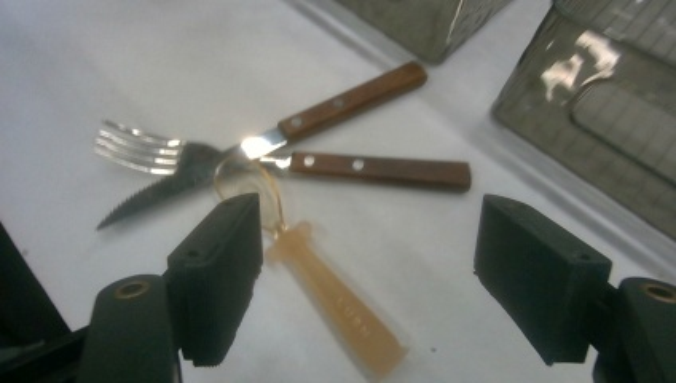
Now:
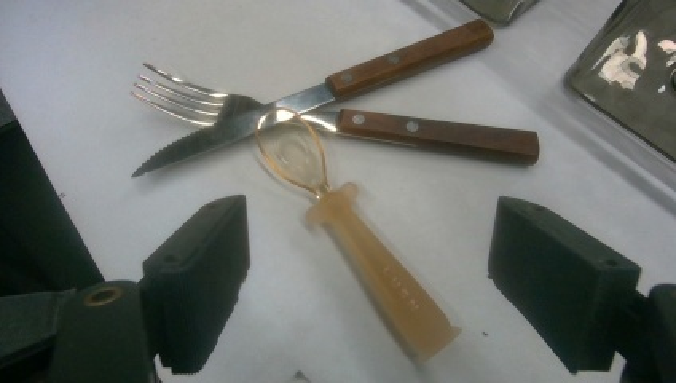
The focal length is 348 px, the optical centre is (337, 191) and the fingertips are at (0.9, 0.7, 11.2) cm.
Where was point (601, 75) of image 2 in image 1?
[521, 106]
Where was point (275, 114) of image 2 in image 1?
[231, 159]
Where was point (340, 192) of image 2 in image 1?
[295, 230]
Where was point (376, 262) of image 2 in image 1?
[330, 294]
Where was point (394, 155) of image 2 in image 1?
[344, 191]
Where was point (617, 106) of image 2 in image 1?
[536, 132]
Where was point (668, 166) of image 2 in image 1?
[582, 185]
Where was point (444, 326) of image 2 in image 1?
[394, 347]
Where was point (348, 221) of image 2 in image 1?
[304, 257]
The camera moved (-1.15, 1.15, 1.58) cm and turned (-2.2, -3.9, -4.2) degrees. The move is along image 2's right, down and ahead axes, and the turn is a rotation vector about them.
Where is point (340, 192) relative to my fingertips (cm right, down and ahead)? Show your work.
In image 1: (295, 230)
Lens distortion: small
Corrected for the turn = (295, 230) rotated by (2.2, 3.9, 4.2) degrees = (317, 214)
Shift in x = 317 - 340 = -23 px
Pixels from centre = 317 - 337 = -20 px
Depth = (focal length · move right - pixels from centre · move ahead) / shift = (348 · (-1.15) - (-20) · 1.58) / (-23) = (-400.2 - (-31.6)) / (-23) = -368.6 / (-23) = 16.0 cm
Right of the camera = (x - centre x) · depth / focal length = (340 - 337) · 16.0 / 348 = 0.1 cm
Down from the camera = (y - centre y) · depth / focal length = (192 - 191) · 16.0 / 348 = 0.0 cm
Offset = (right, down, depth) - fingertips = (0.1, 0.0, 16.0) - (0.9, 0.7, 11.2) = (-0.8, -0.7, 4.8) cm
Would the fingertips close on that exact spot? no
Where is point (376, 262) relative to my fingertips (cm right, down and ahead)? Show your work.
In image 1: (330, 294)
Lens distortion: small
Corrected for the turn = (330, 294) rotated by (2.2, 3.9, 4.2) degrees = (347, 280)
Shift in x = 347 - 376 = -29 px
Pixels from centre = 347 - 337 = 10 px
Depth = (focal length · move right - pixels from centre · move ahead) / shift = (348 · (-1.15) - 10 · 1.58) / (-29) = (-400.2 - 15.8) / (-29) = -416 / (-29) = 14.3 cm
Right of the camera = (x - centre x) · depth / focal length = (376 - 337) · 14.3 / 348 = 1.6 cm
Down from the camera = (y - centre y) · depth / focal length = (262 - 191) · 14.3 / 348 = 2.9 cm
Offset = (right, down, depth) - fingertips = (1.6, 2.9, 14.3) - (0.9, 0.7, 11.2) = (0.7, 2.2, 3.1) cm
Would the fingertips close on that exact spot? no
